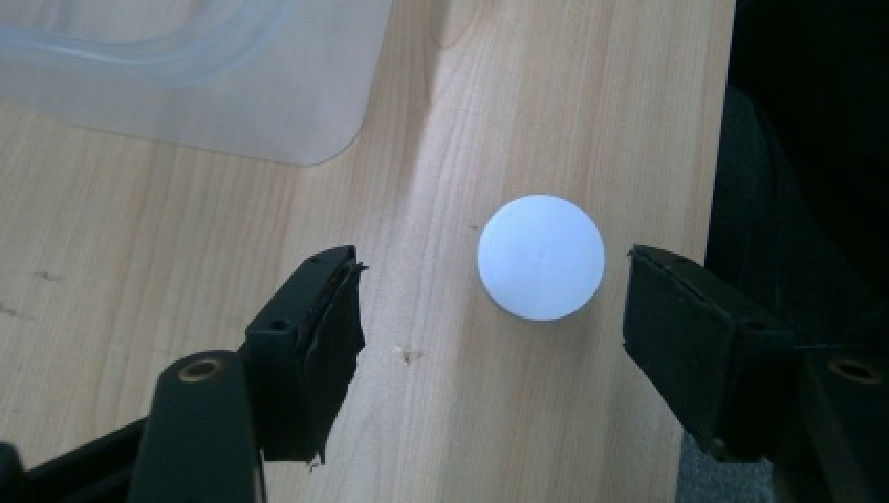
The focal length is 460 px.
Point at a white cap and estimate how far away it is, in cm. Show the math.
Location: (541, 256)
Endpoints: (476, 257), (604, 257)
Size in the image = 604 - 476 = 128 px
Actual size ≈ 4.0 cm
Depth = focal length × actual size / size in the image = 460 × 4.0 / 128 = 14.4 cm
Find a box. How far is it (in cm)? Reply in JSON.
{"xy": [189, 72], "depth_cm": 11.9}
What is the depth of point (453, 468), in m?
0.188
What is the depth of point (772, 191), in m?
0.266
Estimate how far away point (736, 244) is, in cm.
27.2
